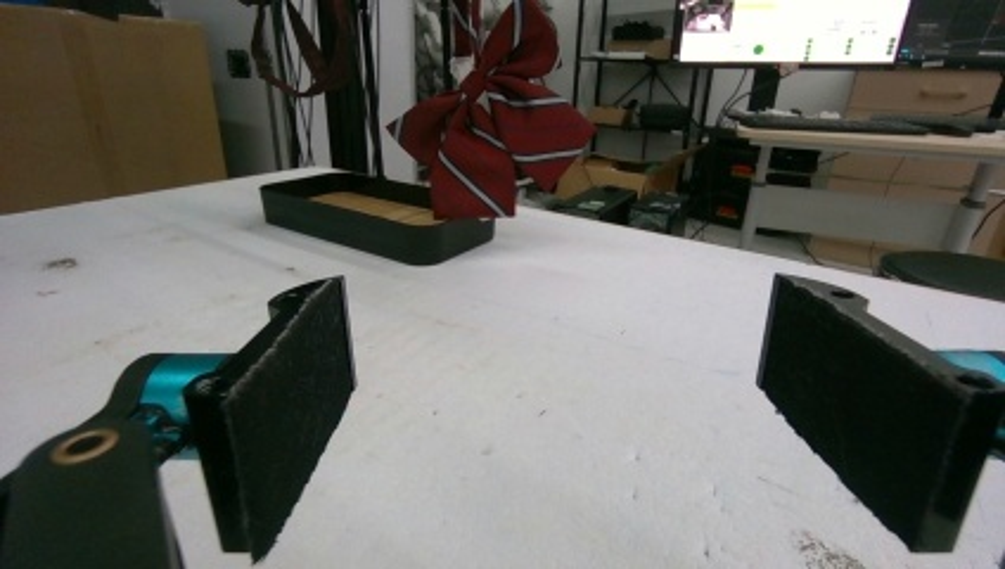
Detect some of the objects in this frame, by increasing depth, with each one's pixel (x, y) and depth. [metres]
- white desk: [558, 390], 0.232 m
- red striped bow tie: [472, 141], 0.357 m
- black tray: [292, 205], 0.420 m
- black stool: [965, 273], 1.006 m
- black keyboard: [771, 122], 1.319 m
- black keyboard: [980, 124], 1.340 m
- brown cardboard box: [91, 107], 1.543 m
- white desk: [927, 226], 1.583 m
- brown cardboard box: [626, 174], 2.489 m
- brown cardboard box: [650, 48], 2.851 m
- brown cardboard box: [598, 114], 3.010 m
- black metal shelf: [650, 81], 3.071 m

